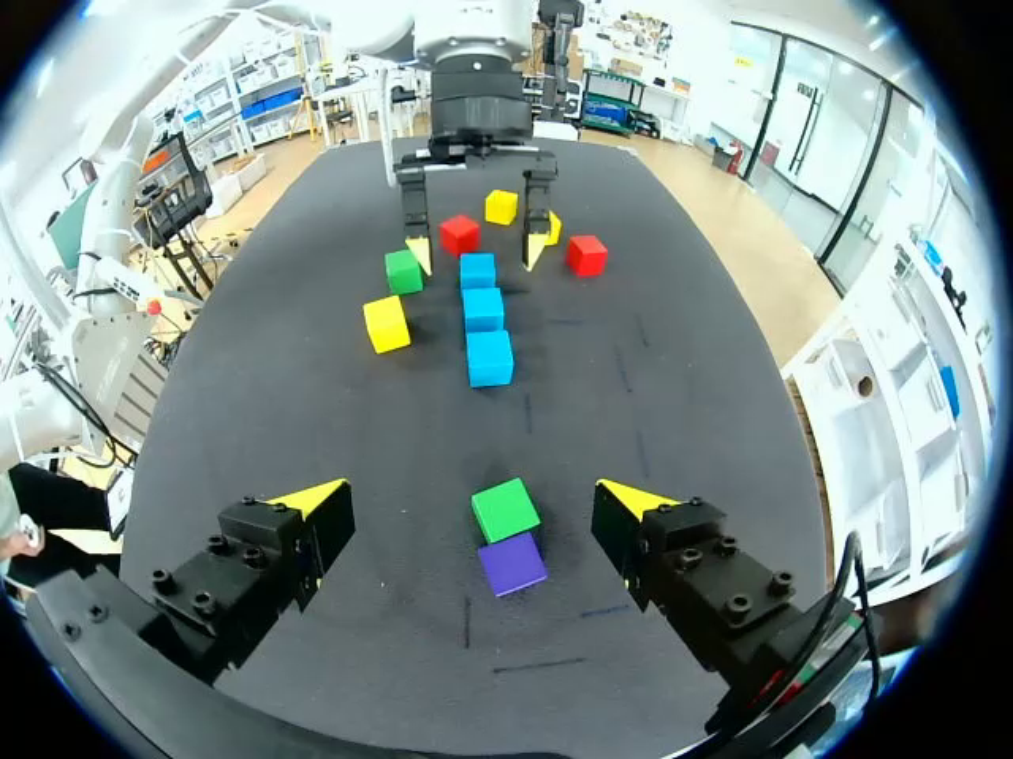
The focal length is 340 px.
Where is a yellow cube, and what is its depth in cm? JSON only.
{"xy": [385, 315], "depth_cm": 24.9}
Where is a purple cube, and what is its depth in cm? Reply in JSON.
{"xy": [512, 562], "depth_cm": 15.7}
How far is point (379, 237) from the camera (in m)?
0.357
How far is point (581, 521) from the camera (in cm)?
19.7
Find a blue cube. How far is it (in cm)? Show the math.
Pixel: (491, 354)
Edges: (488, 333), (492, 386)
Apparent span = √((492 - 488)² + (386 - 333)²) = 53 px
True span ≈ 3.9 cm
Distance from the camera = focal length · true span / apparent span = 340 · 3.9 / 53 = 25.0 cm
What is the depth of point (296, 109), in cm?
273.3
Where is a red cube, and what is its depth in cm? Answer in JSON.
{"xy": [586, 253], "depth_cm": 30.1}
